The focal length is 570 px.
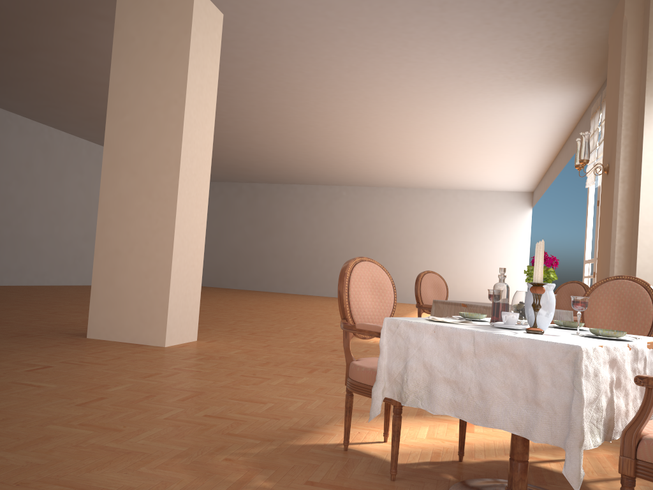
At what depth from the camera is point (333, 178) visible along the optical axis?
18824 millimetres

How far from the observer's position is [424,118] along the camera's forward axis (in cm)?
1109

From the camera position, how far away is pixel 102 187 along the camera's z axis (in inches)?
228

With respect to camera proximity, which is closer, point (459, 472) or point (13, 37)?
point (459, 472)

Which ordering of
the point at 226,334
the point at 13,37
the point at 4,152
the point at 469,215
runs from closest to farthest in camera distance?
the point at 226,334, the point at 13,37, the point at 4,152, the point at 469,215

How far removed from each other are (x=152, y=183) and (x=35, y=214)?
992 cm

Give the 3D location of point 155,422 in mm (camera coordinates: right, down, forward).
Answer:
(-884, 881, 2918)

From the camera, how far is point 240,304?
12792 mm

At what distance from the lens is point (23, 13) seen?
24.8 feet

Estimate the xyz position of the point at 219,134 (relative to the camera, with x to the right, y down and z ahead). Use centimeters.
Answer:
(-259, -285, 1370)

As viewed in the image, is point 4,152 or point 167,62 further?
point 4,152

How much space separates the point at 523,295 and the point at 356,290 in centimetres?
82

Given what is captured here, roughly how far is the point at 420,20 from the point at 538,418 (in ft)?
20.4

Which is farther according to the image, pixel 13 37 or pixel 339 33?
pixel 13 37

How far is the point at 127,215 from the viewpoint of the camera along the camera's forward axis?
5702 millimetres

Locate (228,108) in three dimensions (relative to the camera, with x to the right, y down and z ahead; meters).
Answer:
(-1.98, -2.89, 11.42)

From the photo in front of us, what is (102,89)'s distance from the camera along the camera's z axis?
10.7m

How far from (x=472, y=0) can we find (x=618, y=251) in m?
3.34

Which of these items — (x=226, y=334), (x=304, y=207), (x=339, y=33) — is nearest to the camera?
(x=226, y=334)

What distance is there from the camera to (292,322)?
9146 mm

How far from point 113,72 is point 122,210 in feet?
4.73

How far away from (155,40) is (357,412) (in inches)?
170

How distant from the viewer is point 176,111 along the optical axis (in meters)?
5.63
